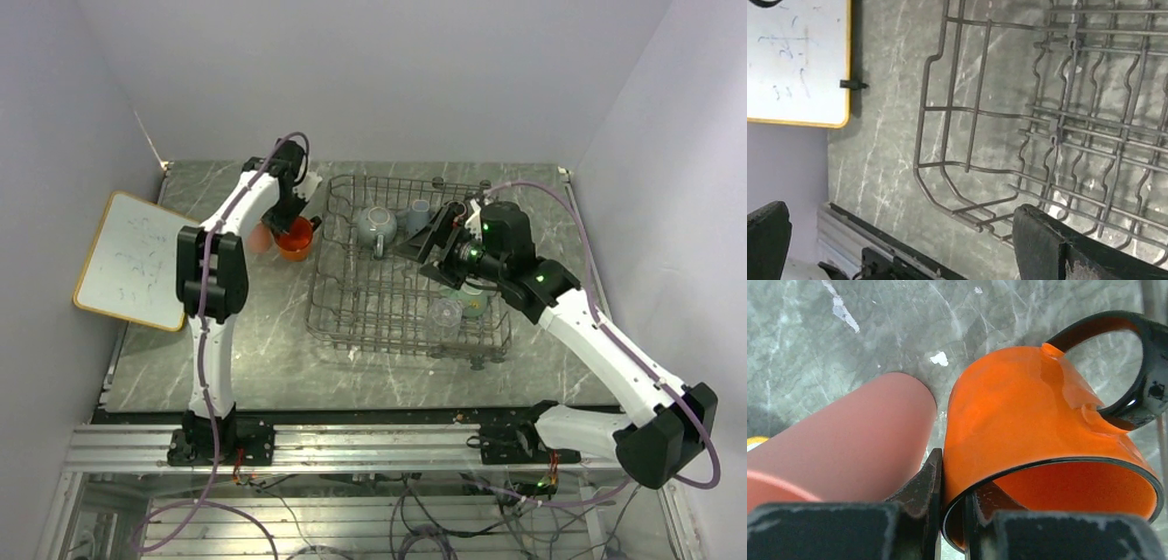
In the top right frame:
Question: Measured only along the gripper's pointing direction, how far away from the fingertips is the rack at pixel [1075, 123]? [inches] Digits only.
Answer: 7.1

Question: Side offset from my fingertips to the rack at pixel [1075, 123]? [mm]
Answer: right 147

